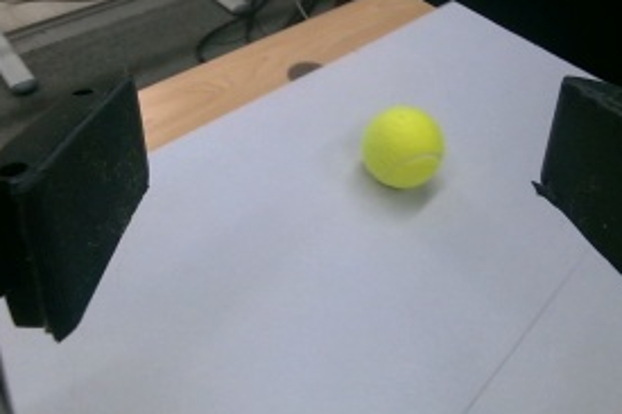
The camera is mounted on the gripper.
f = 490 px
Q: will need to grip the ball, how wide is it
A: 6.5 cm
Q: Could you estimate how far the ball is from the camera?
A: 37.4 cm
